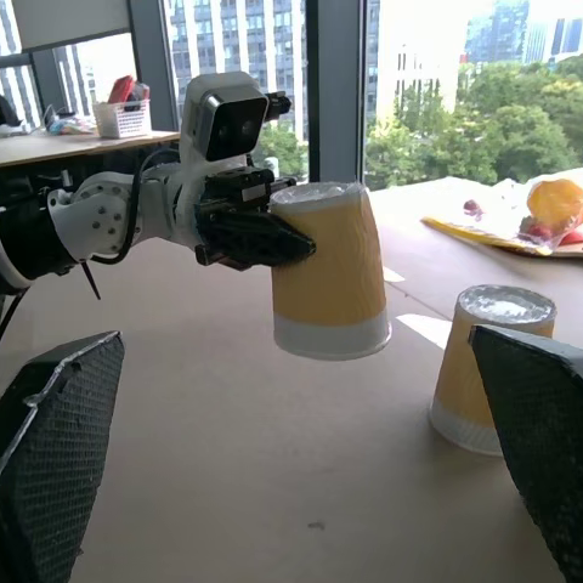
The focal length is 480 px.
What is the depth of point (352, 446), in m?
0.29
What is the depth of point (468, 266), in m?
0.51
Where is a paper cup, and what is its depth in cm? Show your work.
Location: (327, 296)
Edge pixels: (273, 274), (382, 269)
Span in pixels = sqrt((382 - 273)^2 + (274 - 269)^2) = 109 px
Real span ≈ 6.7 cm
Distance = focal length * real span / span in pixels = 480 * 6.7 / 109 = 29.5 cm
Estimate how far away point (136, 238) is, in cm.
36.8
